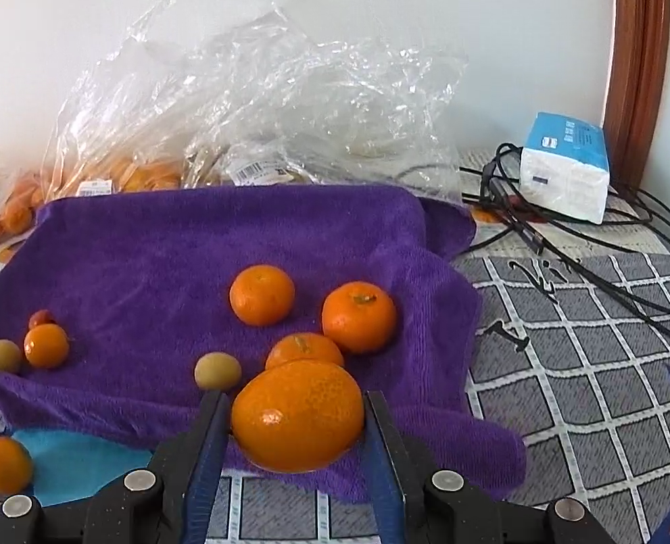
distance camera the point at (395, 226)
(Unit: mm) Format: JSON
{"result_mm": 298}

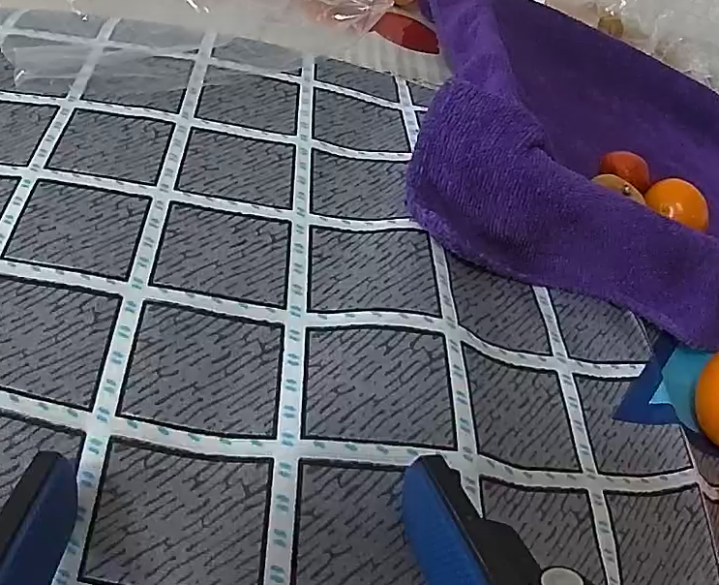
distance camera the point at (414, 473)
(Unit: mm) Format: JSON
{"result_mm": 112}

